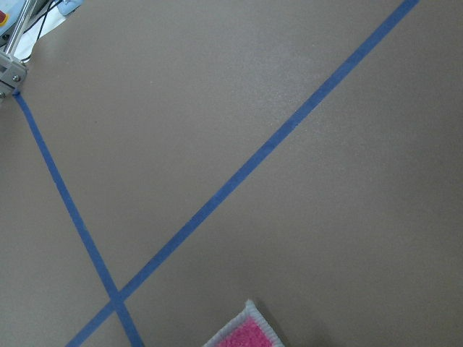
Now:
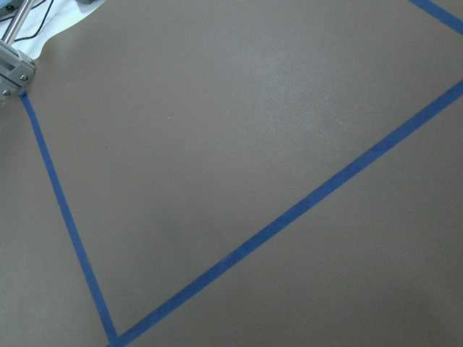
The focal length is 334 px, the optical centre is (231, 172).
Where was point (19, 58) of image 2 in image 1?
[10, 59]
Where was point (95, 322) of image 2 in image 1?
[95, 282]
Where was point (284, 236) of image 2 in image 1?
[271, 161]
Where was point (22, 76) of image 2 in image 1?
[14, 78]
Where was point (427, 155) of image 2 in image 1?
[401, 55]
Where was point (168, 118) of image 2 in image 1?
[150, 82]
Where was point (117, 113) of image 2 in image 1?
[103, 90]
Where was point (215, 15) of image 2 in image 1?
out of view
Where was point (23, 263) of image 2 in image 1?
[25, 243]
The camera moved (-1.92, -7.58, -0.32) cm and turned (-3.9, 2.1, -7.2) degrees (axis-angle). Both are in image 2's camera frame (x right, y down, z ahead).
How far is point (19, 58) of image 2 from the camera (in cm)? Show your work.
In image 1: (10, 59)
Lens distortion: small
With the camera's turn undone = (10, 59) rotated by (3.9, -2.1, 7.2) degrees = (4, 0)
Parallax in y = 0 - 58 = -58 px
Pixels from centre = 0 - 172 = -172 px
Depth = (focal length · move down - pixels from centre · move ahead) / parallax = (334 · (-7.58) - (-172) · (-0.32)) / (-58) = (-2531.72 - 55.04) / (-58) = -2586.76 / (-58) = 44.6 cm
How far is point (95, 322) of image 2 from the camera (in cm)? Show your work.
In image 1: (95, 282)
Lens distortion: small
With the camera's turn undone = (95, 282) rotated by (3.9, -2.1, 7.2) degrees = (72, 240)
Parallax in y = 240 - 322 = -82 px
Pixels from centre = 240 - 172 = 68 px
Depth = (focal length · move down - pixels from centre · move ahead) / parallax = (334 · (-7.58) - 68 · (-0.32)) / (-82) = (-2531.72 - (-21.76)) / (-82) = -2509.96 / (-82) = 30.6 cm
